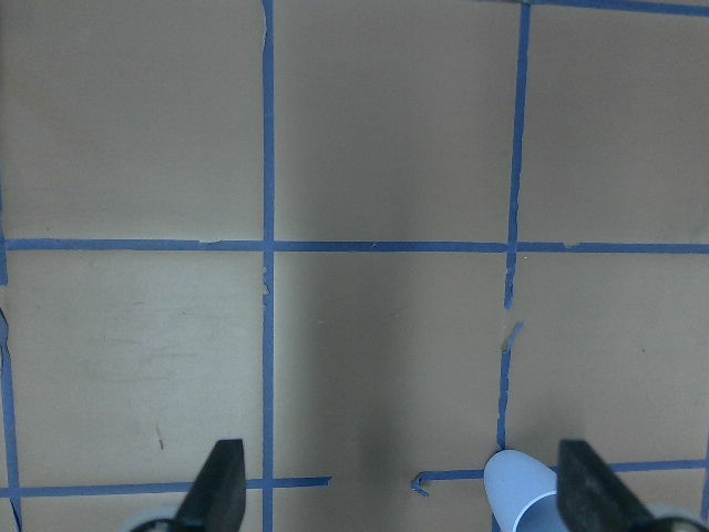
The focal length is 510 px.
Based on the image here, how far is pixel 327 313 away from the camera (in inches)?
19.87

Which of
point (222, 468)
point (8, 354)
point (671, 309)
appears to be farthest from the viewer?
point (671, 309)

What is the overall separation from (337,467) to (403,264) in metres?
0.218

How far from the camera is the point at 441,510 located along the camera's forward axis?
0.541 m

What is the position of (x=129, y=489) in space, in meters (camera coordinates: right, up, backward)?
(-0.227, -0.221, -0.503)

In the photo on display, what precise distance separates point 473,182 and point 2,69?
0.440m

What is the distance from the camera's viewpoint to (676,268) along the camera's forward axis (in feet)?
1.768

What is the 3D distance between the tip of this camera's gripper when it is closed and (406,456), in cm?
39.6

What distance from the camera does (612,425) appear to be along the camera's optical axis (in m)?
0.551

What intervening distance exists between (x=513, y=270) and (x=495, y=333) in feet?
0.217

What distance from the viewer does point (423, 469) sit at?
0.533m

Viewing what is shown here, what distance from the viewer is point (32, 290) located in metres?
0.472

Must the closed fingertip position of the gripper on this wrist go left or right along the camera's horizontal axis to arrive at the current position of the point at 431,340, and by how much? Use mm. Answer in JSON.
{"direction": "right", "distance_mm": 61}

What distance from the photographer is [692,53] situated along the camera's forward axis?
515 mm

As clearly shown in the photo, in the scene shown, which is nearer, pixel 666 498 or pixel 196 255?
pixel 196 255

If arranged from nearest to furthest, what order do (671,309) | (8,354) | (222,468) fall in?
1. (222,468)
2. (8,354)
3. (671,309)

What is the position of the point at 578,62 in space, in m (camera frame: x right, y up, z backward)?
(0.216, 0.199, -0.503)

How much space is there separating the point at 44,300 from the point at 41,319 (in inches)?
0.72

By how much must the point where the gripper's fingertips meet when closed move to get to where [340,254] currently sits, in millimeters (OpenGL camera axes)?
(-30, 69, -339)

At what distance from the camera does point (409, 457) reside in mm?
530

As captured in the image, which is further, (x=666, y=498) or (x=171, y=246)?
(x=666, y=498)

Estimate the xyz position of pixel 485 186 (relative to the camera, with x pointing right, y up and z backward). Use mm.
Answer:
(125, 78, -507)

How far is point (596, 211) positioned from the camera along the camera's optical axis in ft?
1.715

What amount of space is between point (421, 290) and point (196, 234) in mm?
224

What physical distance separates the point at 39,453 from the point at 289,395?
244 millimetres

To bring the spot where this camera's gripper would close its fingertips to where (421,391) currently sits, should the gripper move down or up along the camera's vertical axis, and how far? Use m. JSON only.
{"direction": "down", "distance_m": 0.071}

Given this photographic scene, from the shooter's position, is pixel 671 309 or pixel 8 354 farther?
pixel 671 309
